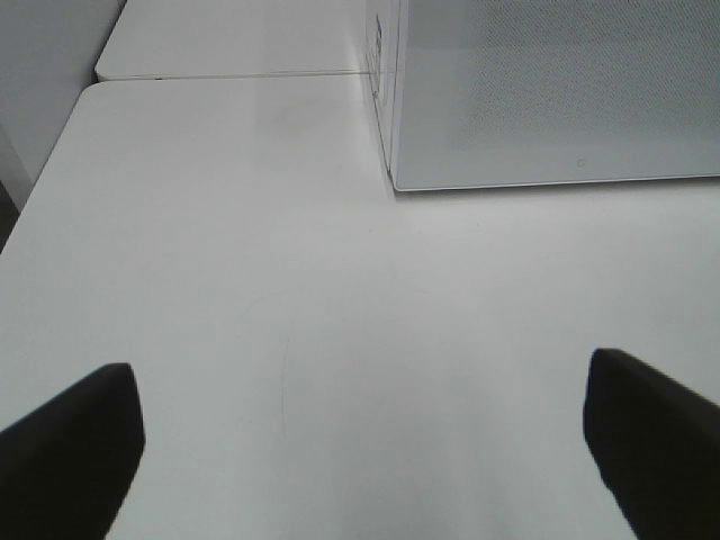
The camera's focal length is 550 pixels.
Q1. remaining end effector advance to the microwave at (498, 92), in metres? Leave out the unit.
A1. 0.379

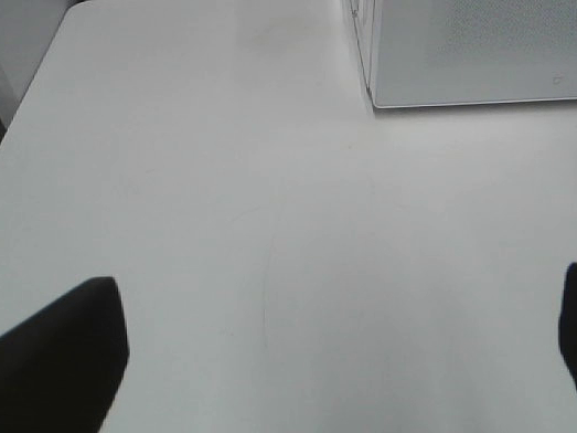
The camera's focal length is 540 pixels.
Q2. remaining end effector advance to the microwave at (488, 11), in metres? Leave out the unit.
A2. 0.380

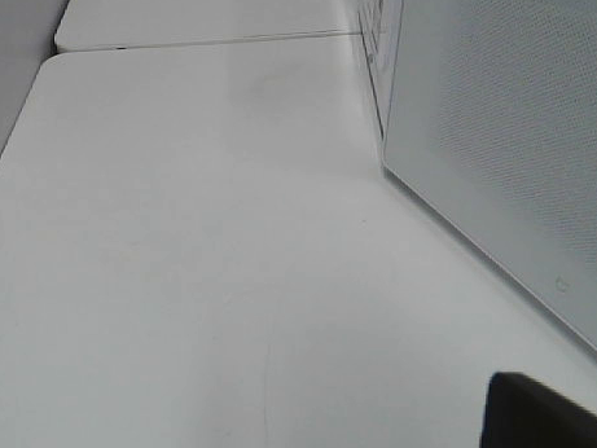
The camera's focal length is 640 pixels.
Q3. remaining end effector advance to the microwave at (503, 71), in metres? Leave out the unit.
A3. 0.283

